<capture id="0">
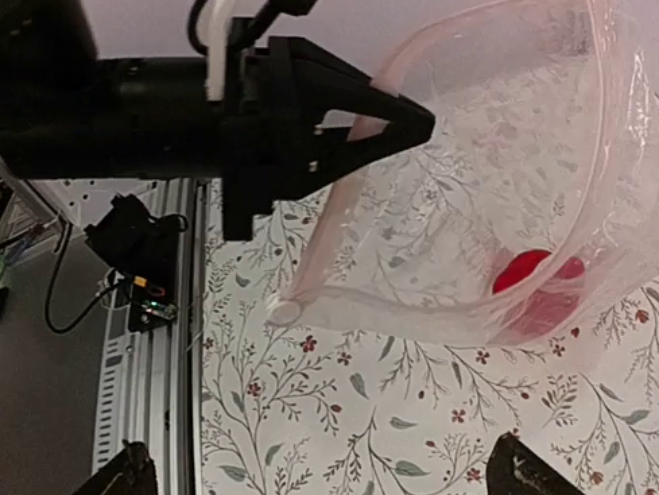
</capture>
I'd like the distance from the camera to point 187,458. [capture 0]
44.8 cm
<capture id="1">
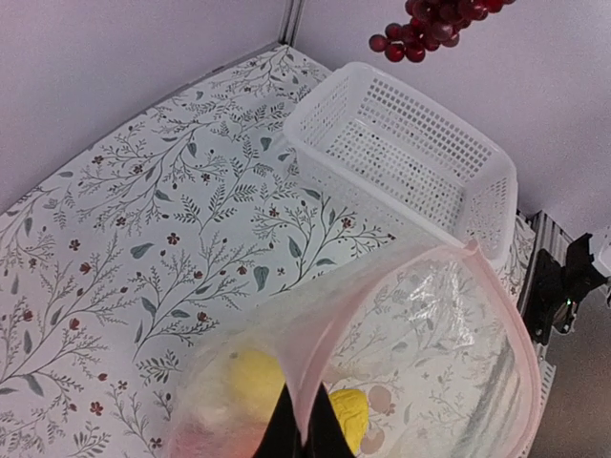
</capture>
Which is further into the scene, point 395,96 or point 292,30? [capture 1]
Point 292,30
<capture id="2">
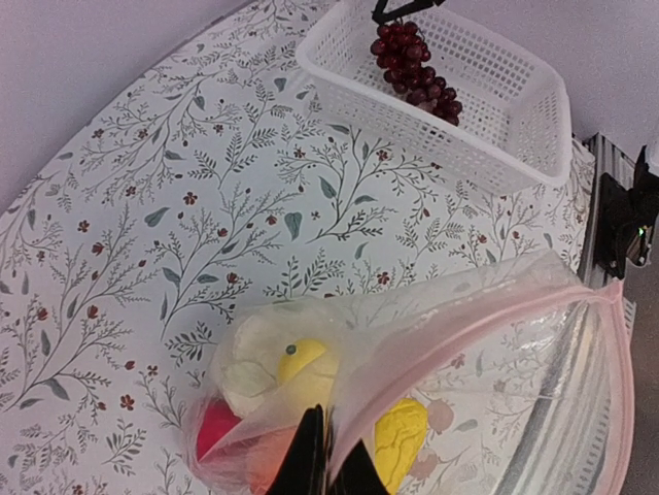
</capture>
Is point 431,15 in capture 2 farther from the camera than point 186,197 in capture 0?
No
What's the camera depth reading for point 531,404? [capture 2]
33.3 cm
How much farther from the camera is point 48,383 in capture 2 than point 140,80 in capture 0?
11.3 cm
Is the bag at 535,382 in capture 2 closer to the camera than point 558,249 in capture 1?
Yes
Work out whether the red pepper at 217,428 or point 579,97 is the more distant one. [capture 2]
Point 579,97
